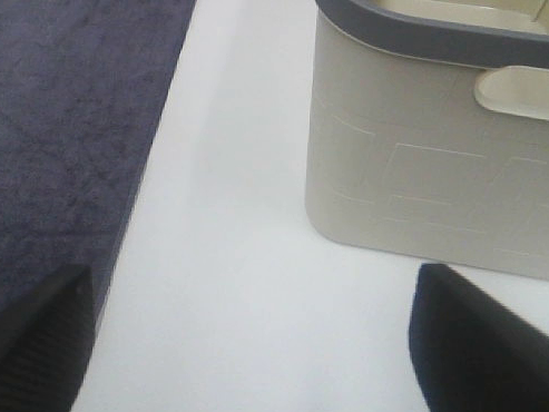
[INFO] forward reach from fingertips to the beige bin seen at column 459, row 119: 15.6cm
[INFO] the beige bin lateral position vs fingertips: 10.3cm to the right
